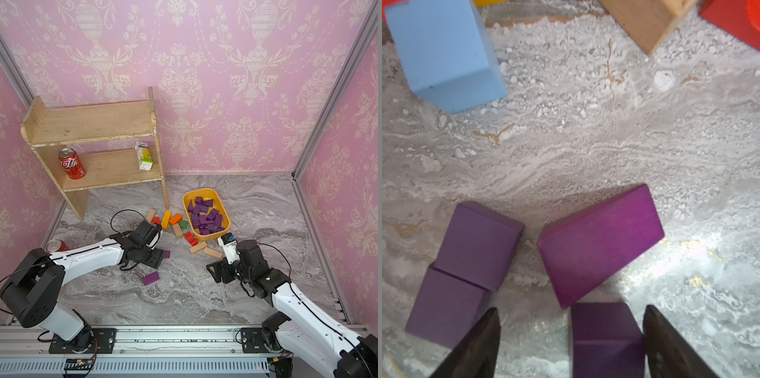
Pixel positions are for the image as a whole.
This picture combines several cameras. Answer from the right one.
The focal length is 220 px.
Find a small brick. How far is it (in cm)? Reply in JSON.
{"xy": [604, 338], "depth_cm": 9.0}
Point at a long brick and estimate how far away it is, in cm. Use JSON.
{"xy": [600, 244], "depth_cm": 9.8}
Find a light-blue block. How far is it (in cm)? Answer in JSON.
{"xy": [444, 50], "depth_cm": 7.9}
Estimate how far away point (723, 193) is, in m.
0.118
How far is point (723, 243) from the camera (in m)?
0.120
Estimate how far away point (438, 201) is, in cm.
11.1
